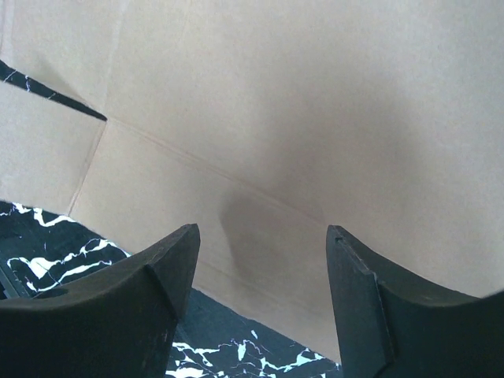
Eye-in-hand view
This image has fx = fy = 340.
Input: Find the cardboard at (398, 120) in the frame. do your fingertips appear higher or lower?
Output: Lower
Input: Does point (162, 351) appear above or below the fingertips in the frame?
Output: Below
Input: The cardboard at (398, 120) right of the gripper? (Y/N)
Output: Y
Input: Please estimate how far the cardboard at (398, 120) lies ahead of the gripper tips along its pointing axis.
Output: Approx. 34 mm
